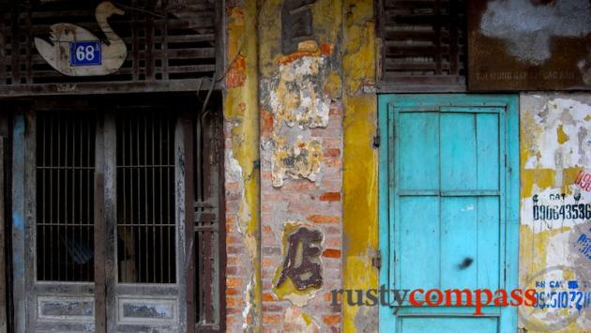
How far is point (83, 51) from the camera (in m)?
4.023
